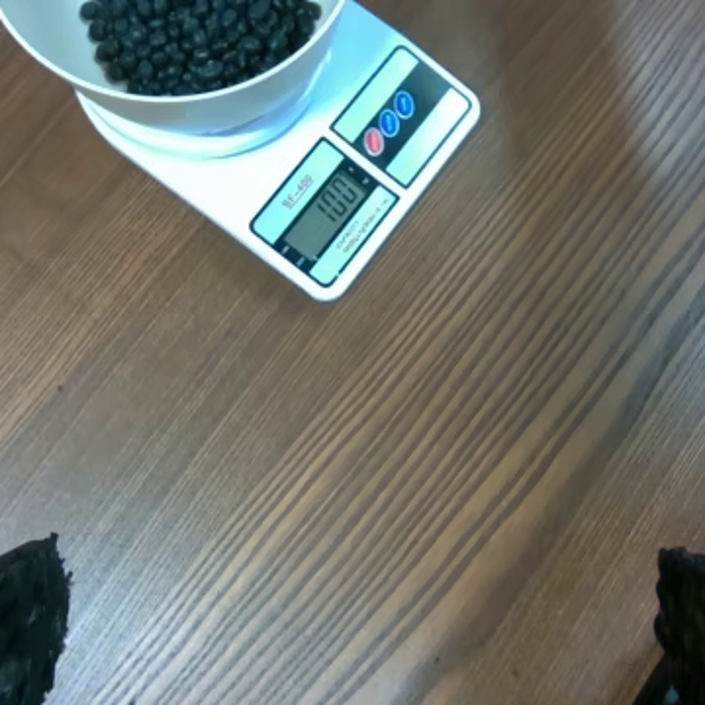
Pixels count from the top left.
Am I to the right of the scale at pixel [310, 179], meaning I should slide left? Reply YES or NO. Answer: YES.
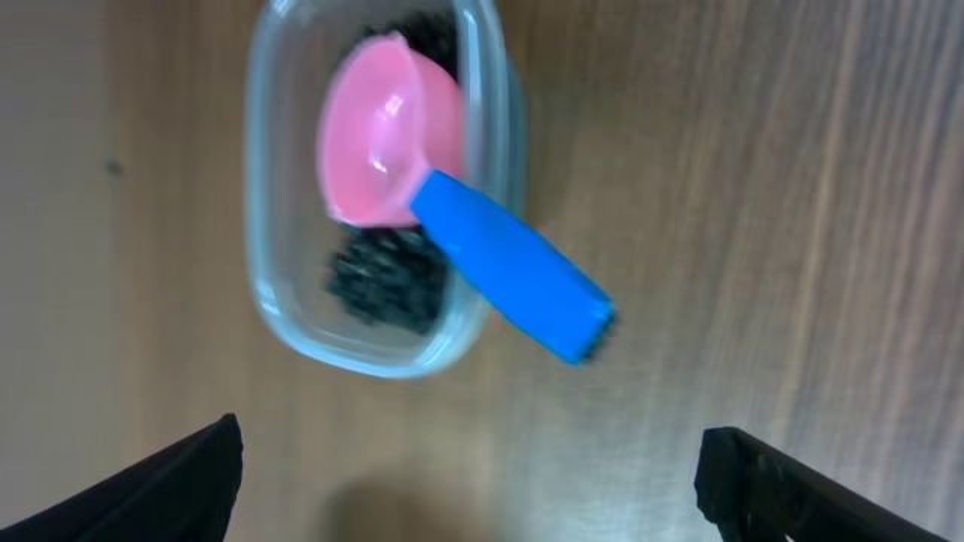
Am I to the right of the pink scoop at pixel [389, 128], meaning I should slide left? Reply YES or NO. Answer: YES.
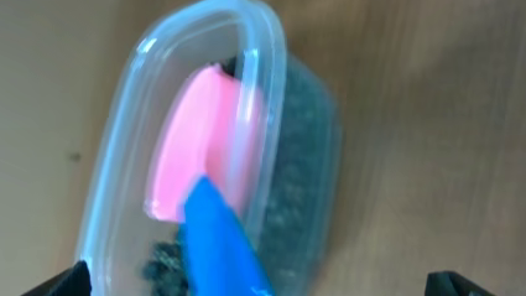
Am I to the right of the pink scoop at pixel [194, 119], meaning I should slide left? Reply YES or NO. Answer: YES.
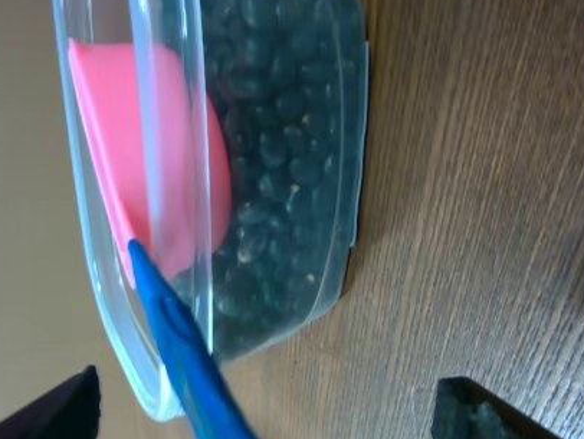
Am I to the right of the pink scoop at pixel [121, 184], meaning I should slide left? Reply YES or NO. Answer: YES.
